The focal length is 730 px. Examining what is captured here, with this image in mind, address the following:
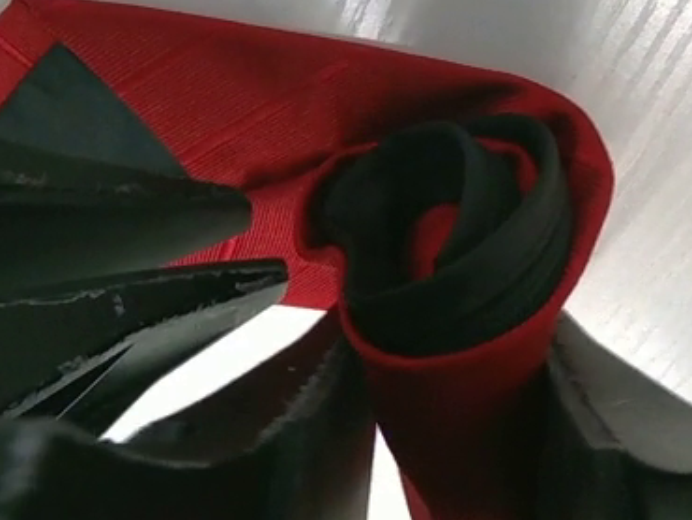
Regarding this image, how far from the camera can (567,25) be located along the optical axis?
0.469 ft

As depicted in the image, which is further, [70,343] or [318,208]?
[318,208]

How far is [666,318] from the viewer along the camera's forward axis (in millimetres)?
182

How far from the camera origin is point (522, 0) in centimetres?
14.2

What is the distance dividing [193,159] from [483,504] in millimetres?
103

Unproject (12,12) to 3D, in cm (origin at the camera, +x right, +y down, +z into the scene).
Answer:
(-7.3, -5.5, 16.5)

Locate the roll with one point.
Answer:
(446, 236)

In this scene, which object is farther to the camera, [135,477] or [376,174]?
[376,174]

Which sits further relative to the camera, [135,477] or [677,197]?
[677,197]

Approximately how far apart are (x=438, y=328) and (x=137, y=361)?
0.185 feet

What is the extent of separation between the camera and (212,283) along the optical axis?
130 mm

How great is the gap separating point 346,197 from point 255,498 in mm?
97

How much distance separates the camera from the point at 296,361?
10.5 centimetres

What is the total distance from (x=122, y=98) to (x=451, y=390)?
0.11m

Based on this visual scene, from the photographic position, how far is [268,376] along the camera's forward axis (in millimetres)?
99

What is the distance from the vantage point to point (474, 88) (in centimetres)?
15.3

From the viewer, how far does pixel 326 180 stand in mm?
162

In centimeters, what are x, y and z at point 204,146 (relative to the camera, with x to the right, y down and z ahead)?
(-3.2, -2.7, 17.0)
